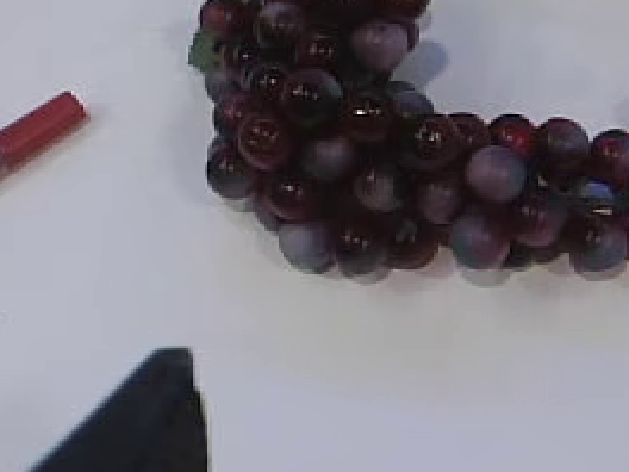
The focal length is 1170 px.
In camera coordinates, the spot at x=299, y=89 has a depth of 14 inches.
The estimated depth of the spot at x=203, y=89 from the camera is 17 inches.
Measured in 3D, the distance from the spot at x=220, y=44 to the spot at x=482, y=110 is 4 inches.
